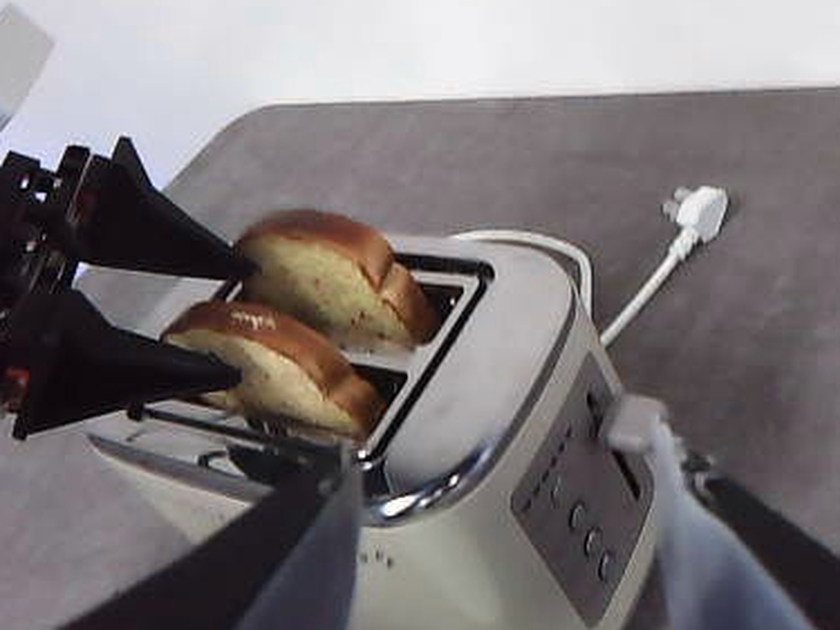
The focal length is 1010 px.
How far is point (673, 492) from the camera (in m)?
0.119
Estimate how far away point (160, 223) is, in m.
0.451
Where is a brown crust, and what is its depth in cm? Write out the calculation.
Location: (254, 321)
Opposite edges: (188, 308), (379, 397)
Apparent size = √((379 − 188)² + (397 − 308)²) = 211 px
Physical size ≈ 9.7 cm
Distance = focal length × physical size ÷ apparent size = 1010 × 9.7 ÷ 211 = 46.4 cm
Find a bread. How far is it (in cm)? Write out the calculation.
Location: (299, 377)
Opposite edges: (164, 334), (379, 395)
Apparent size = √((379 − 164)² + (395 − 334)²) = 223 px
Physical size ≈ 10.4 cm
Distance = focal length × physical size ÷ apparent size = 1010 × 10.4 ÷ 223 = 47.1 cm
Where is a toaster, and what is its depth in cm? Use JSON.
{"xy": [507, 534], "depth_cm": 41.3}
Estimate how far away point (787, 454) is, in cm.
55.6
